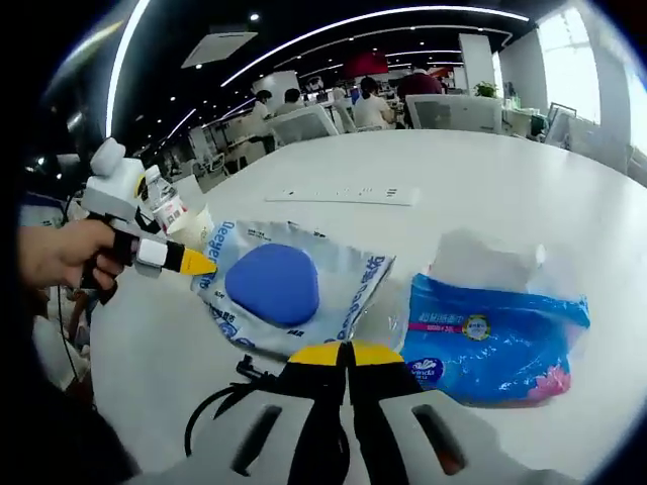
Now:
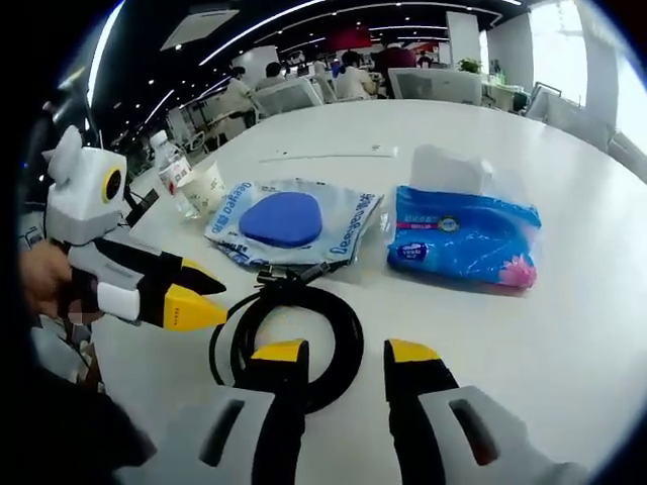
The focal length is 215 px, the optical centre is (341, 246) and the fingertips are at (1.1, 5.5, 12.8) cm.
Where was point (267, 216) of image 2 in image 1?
[254, 278]
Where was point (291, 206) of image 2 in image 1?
[282, 266]
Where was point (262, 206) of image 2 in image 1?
[249, 261]
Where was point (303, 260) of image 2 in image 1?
[292, 351]
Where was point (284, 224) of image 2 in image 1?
[273, 293]
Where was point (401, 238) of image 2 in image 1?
[412, 348]
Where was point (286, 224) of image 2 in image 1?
[276, 293]
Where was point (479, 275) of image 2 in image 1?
[505, 394]
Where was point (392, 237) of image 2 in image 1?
[401, 342]
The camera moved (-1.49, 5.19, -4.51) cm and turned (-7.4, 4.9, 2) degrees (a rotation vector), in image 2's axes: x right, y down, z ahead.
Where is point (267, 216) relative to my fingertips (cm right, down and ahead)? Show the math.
In image 1: (254, 278)
Lens distortion: too large to triangulate
Estimated depth ≈ 24.9 cm
Right of the camera ≈ -9.0 cm
Down from the camera ≈ -3.6 cm
Offset = (right, down, depth) − fingertips = (-9.0, -3.6, 24.9) − (1.1, 5.5, 12.8) = (-10.1, -9.1, 12.1) cm
Is that point where the fingertips would close? no
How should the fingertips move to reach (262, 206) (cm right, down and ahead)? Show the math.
In image 1: (249, 261)
Lens distortion: too large to triangulate
Estimated depth ≈ 26.3 cm
Right of the camera ≈ -10.3 cm
Down from the camera ≈ -5.1 cm
Offset = (right, down, depth) − fingertips = (-10.3, -5.1, 26.3) − (1.1, 5.5, 12.8) = (-11.4, -10.6, 13.5) cm
Is that point where the fingertips would close? no
